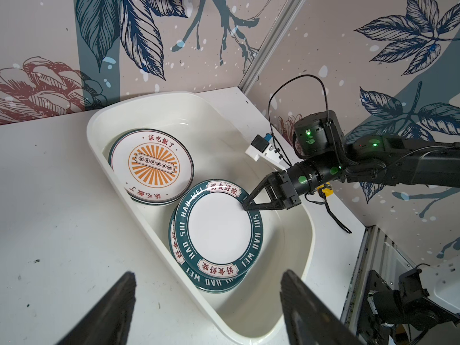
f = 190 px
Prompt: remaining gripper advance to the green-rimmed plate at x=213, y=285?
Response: Still 153 mm.

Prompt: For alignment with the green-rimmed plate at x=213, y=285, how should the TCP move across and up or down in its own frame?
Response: It's 11 mm right and 234 mm down in the gripper's frame.

